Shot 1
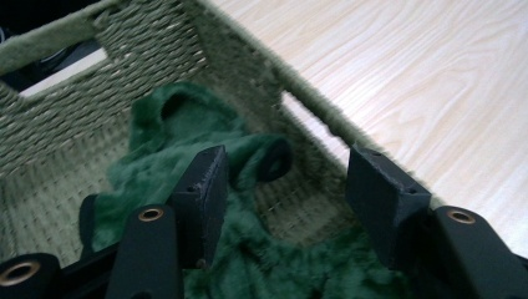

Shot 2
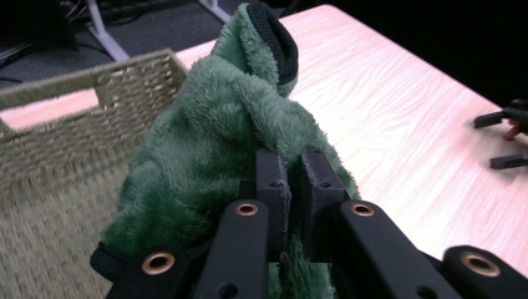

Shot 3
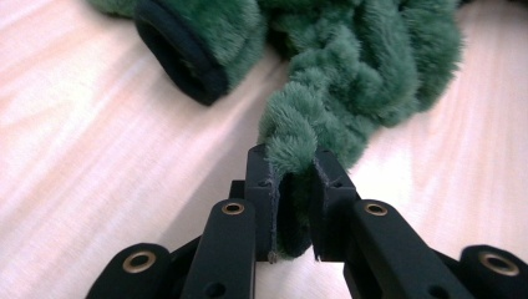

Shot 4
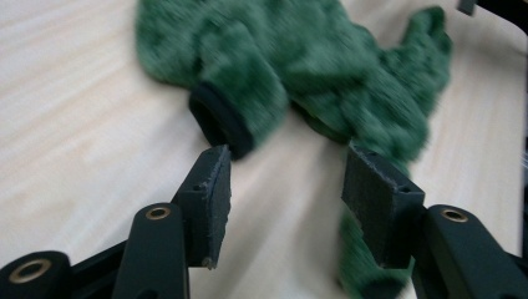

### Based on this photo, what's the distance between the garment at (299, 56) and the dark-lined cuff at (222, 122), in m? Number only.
0.058

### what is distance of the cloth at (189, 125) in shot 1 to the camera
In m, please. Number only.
0.279

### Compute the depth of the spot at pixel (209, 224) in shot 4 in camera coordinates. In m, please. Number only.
0.074

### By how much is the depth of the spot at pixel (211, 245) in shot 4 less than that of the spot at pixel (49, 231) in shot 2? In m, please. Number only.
0.198

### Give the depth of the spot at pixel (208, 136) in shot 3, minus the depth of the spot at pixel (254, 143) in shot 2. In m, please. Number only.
0.028

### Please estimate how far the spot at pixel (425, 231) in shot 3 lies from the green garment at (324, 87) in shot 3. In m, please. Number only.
0.090

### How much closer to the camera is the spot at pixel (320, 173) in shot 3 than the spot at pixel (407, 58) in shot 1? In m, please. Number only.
0.240

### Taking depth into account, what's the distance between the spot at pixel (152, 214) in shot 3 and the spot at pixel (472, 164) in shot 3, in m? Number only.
0.176

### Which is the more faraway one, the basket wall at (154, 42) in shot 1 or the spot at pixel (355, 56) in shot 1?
spot at pixel (355, 56) in shot 1

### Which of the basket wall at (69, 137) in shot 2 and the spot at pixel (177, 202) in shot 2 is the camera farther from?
basket wall at (69, 137) in shot 2

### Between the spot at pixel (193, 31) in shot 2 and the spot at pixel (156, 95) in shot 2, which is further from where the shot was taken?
spot at pixel (193, 31) in shot 2

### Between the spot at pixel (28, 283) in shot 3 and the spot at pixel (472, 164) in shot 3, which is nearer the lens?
spot at pixel (28, 283) in shot 3

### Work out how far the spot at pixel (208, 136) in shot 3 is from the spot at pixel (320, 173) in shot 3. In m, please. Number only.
0.068

